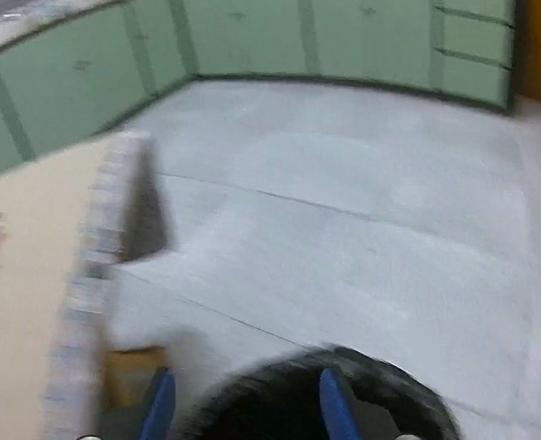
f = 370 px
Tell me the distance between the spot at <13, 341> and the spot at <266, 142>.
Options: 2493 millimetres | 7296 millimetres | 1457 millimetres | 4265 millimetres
1457 millimetres

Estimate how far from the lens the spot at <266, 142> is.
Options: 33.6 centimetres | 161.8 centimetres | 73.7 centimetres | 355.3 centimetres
161.8 centimetres

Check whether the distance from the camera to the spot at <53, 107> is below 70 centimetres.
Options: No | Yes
No

